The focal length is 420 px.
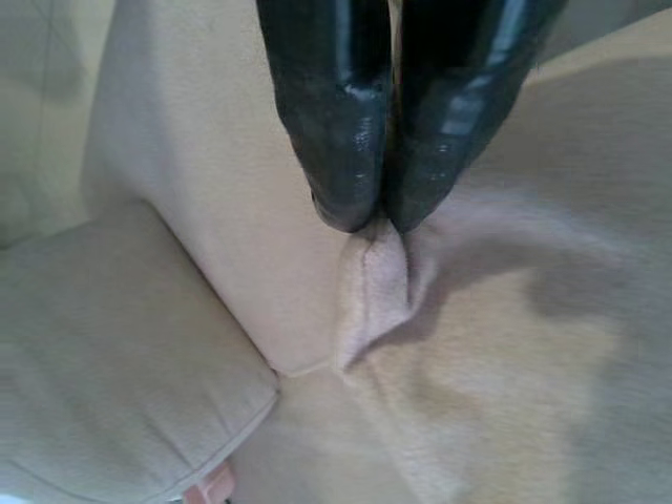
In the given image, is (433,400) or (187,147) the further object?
(187,147)

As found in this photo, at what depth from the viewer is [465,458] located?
10.3 centimetres

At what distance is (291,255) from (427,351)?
18.0 centimetres

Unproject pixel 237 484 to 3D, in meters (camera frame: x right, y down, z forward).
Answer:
(-0.112, 0.244, 0.462)

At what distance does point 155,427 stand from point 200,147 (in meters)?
0.19

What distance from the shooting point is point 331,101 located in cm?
5.6

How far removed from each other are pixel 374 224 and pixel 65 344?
26.7 cm

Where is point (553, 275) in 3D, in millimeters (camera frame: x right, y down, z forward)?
(52, 3, 102)

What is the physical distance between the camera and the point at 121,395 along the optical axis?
0.28 m

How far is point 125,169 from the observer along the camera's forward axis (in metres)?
0.36

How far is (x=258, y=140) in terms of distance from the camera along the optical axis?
9.82 inches

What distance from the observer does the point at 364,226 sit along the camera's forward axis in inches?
3.53

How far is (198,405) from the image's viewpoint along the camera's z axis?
1.008 feet

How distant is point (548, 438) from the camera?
96mm

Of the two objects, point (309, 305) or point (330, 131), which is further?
point (309, 305)

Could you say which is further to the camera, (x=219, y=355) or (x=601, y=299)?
(x=219, y=355)

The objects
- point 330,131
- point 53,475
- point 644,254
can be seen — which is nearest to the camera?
point 330,131

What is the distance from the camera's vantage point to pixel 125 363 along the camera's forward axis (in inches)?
11.31

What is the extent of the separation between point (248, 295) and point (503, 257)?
0.800 ft

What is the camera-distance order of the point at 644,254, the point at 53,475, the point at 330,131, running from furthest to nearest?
1. the point at 53,475
2. the point at 644,254
3. the point at 330,131

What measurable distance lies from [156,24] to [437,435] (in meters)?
0.28

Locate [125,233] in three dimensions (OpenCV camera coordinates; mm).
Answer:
(-168, -22, 329)

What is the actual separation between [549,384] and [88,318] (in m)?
0.29
